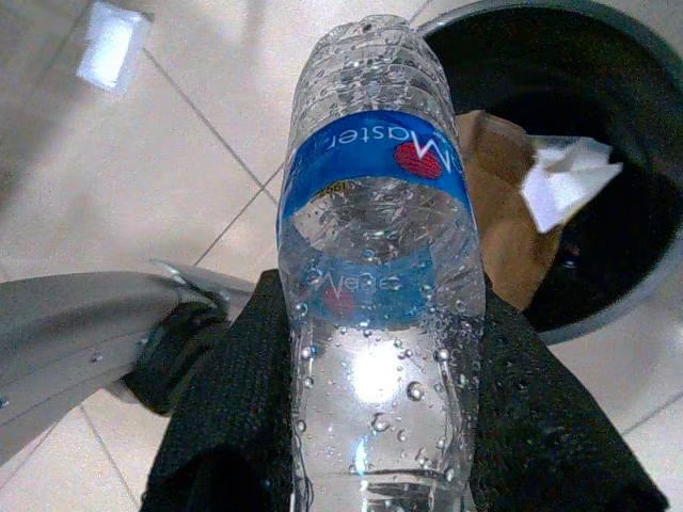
From this vantage point, how far off is pixel column 218, row 165 in inches? Leave out the unit. -> 27.7
From this vantage point, how far off is pixel column 615, row 33 in inches? Leave out the unit. -> 11.1
From this vantage point, how far off is pixel column 395, row 465 in inches? Leave out the unit. -> 2.6
From this vantage point, how far off is pixel column 249, row 254 in inches? Leave out the unit. -> 26.6
From this vantage point, how far off is pixel column 326, row 212 in inches? Leave out the unit. -> 3.2
